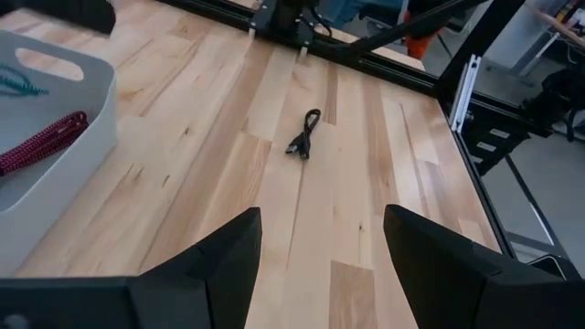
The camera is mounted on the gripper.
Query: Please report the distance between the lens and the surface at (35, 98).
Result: Looks like 29.6 centimeters.
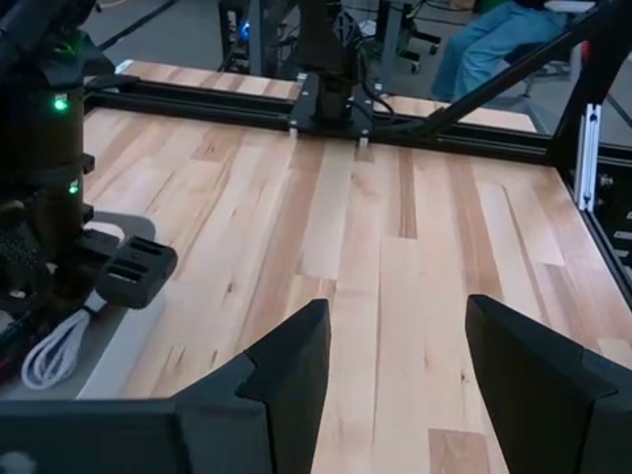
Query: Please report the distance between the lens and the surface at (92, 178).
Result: Looks like 55.1 centimeters.
